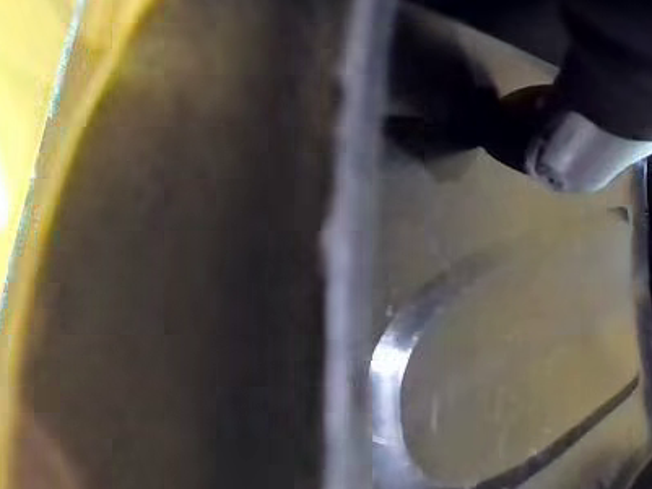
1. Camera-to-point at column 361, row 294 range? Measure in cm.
9.4
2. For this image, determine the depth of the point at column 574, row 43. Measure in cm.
6.3
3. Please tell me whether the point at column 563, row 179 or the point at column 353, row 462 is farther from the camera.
point at column 563, row 179
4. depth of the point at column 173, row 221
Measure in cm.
6.7
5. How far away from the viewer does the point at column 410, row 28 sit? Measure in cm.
9.4
